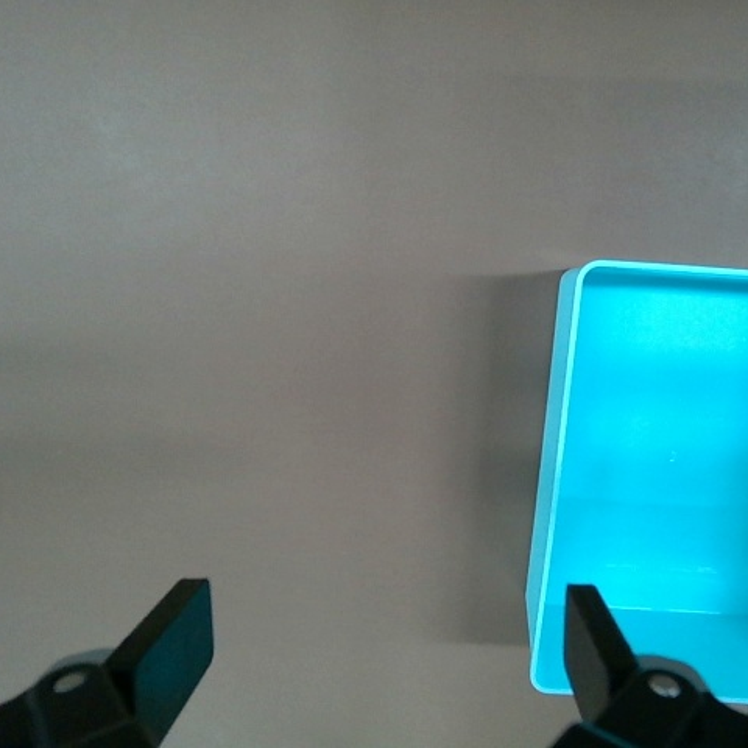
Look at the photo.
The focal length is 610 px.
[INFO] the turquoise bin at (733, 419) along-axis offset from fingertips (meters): 0.341
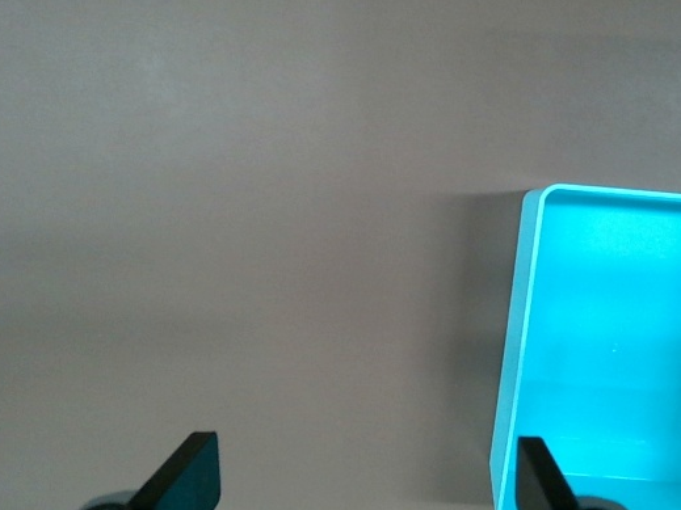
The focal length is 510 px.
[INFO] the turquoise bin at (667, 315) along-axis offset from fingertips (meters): 0.342
